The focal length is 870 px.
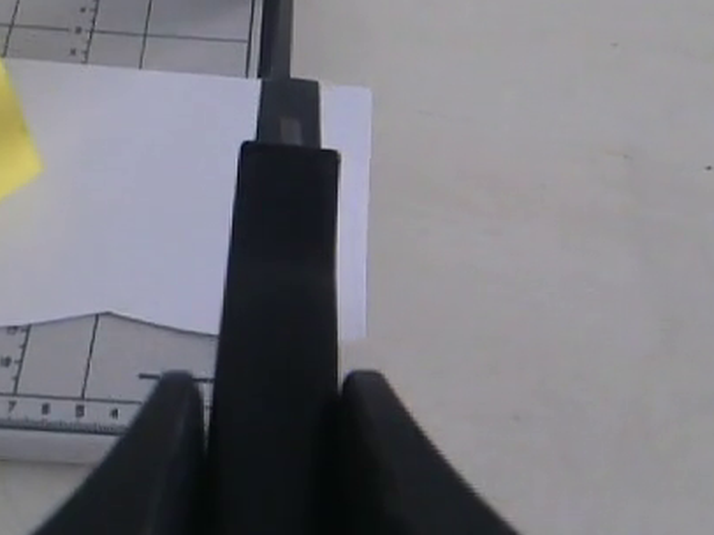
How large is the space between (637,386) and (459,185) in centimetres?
9.6

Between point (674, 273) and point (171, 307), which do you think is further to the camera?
point (674, 273)

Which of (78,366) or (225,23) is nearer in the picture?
(78,366)

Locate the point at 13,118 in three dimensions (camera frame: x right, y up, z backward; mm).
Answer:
(-104, 45, -253)

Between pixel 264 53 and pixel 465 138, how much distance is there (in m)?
0.09

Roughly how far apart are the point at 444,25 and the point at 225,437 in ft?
1.03

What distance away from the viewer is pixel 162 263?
10.91 inches

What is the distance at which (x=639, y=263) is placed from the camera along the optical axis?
0.34 metres

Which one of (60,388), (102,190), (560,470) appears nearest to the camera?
(60,388)

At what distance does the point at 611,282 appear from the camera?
13.34 inches

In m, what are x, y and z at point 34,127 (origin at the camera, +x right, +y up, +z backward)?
(-0.113, 0.049, -0.292)

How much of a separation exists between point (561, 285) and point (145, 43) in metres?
0.18

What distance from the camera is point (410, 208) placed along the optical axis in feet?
1.12

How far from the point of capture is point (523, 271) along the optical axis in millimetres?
336

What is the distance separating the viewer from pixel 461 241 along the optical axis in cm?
33.9

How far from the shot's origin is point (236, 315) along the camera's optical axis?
0.12 meters

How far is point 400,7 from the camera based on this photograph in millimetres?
385

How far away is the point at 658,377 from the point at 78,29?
24.6 centimetres

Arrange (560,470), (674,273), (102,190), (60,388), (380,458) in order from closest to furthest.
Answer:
(380,458) → (60,388) → (102,190) → (560,470) → (674,273)

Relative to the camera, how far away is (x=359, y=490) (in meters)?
0.09

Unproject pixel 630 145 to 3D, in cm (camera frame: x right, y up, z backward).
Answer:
(11.1, 5.0, -36.7)

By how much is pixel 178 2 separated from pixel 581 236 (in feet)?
0.59
